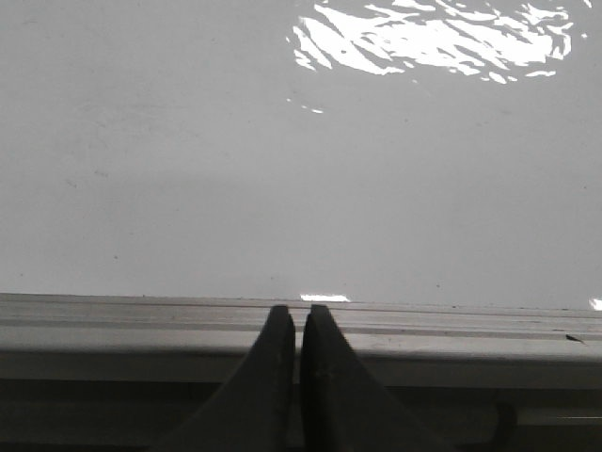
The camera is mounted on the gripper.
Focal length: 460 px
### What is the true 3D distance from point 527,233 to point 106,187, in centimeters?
About 17.2 centimeters.

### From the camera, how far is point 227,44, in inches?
About 7.8 inches.

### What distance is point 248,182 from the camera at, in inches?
About 7.5 inches.

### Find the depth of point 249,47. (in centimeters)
About 19.8 centimeters.

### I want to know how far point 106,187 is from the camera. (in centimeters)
About 19.0 centimeters.

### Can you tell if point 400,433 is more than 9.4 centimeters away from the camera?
No.

